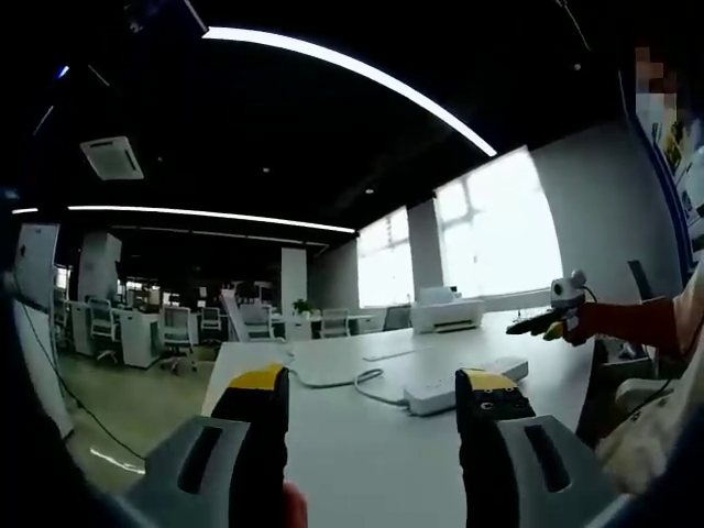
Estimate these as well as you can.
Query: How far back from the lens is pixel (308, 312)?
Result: About 3.7 m.
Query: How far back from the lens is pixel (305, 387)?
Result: About 0.4 m.
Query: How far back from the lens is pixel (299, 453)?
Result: About 0.2 m.
